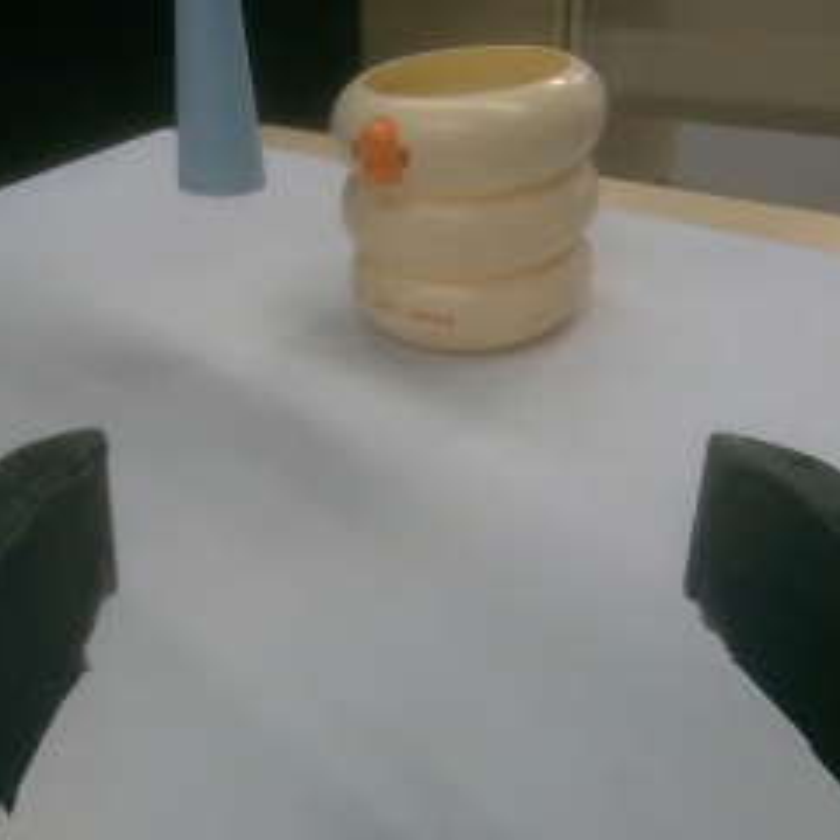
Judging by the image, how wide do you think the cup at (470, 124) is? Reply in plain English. Looks like 3.8 in.
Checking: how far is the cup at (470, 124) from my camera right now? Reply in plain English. That's 10.1 in.
